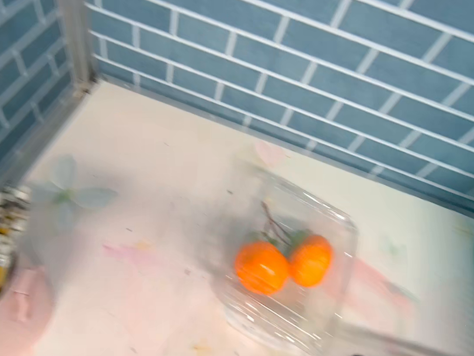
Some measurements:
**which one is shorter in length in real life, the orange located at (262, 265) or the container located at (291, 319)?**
orange

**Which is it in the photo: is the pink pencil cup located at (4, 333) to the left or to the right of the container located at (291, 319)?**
left

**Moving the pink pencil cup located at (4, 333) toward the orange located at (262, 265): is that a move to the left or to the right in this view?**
right

